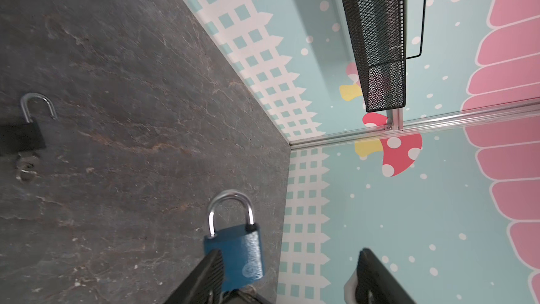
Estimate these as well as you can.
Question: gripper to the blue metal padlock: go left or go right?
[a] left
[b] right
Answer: a

